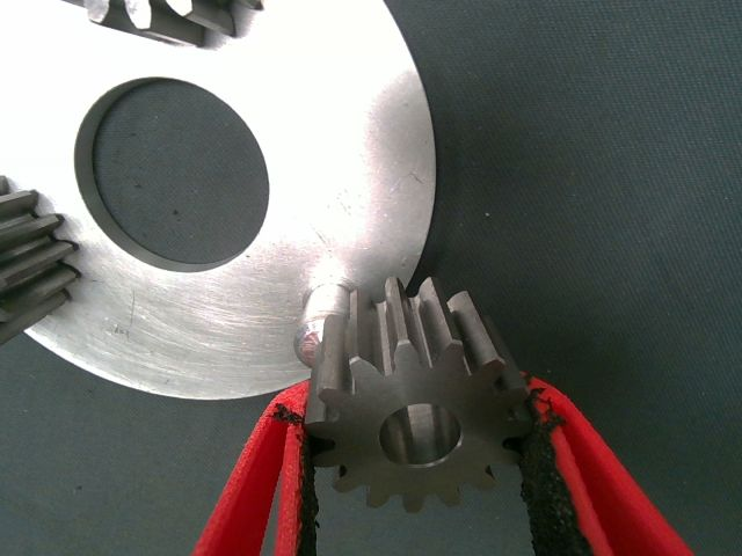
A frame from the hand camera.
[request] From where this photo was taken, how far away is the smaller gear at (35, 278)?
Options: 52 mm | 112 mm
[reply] 112 mm
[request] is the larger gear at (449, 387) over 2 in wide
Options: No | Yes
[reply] No
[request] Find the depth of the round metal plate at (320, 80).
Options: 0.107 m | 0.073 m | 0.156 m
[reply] 0.107 m
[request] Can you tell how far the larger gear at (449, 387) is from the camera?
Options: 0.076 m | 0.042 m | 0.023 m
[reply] 0.076 m
